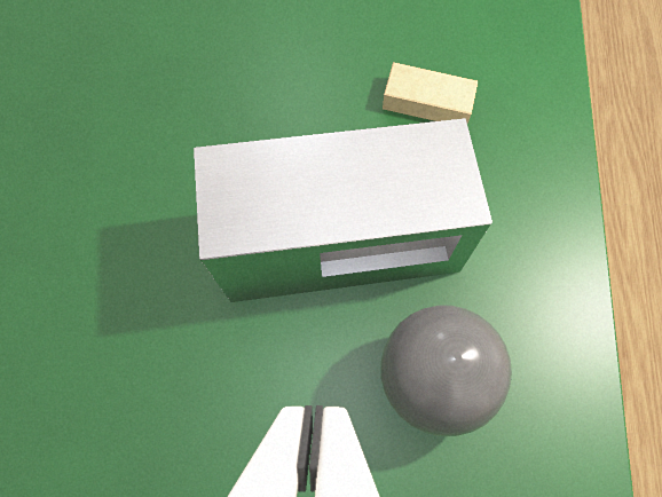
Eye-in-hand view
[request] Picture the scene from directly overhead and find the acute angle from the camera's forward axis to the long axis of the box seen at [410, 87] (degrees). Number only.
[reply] 73
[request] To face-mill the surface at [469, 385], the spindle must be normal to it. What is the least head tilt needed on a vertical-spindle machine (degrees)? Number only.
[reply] 23
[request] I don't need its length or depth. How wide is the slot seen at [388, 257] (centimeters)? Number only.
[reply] 3.6
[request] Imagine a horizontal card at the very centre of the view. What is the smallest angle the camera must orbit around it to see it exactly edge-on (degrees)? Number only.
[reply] 68
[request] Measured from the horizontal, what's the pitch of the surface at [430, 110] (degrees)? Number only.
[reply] 88
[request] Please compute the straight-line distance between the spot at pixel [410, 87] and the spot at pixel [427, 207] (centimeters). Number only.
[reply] 13.0
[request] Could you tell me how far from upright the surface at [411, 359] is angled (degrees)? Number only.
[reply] 52
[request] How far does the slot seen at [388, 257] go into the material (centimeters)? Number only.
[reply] 0.9
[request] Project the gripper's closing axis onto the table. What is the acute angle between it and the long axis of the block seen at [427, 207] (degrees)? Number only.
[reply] 9
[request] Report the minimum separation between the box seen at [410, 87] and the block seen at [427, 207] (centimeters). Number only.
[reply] 4.8
